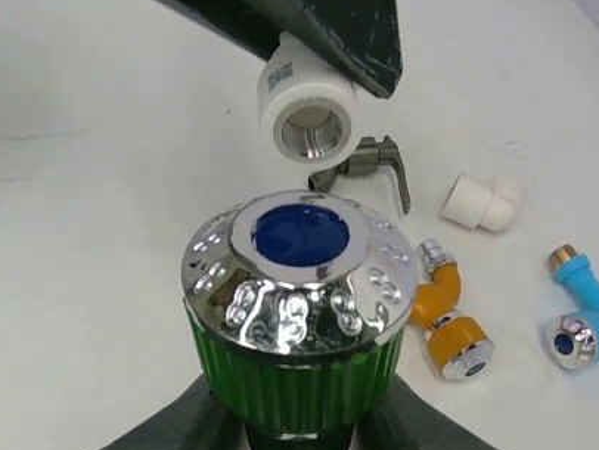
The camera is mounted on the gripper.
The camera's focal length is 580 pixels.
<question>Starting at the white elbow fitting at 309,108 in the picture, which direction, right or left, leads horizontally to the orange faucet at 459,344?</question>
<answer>Right.</answer>
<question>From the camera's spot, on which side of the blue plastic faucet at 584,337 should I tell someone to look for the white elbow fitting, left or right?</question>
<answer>Left.</answer>
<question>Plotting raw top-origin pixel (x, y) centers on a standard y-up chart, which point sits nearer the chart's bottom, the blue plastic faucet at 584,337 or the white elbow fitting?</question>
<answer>The white elbow fitting.</answer>
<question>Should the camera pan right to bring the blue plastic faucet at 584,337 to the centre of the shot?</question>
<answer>Yes.</answer>
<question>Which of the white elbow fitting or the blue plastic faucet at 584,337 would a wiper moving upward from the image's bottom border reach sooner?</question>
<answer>The blue plastic faucet.</answer>
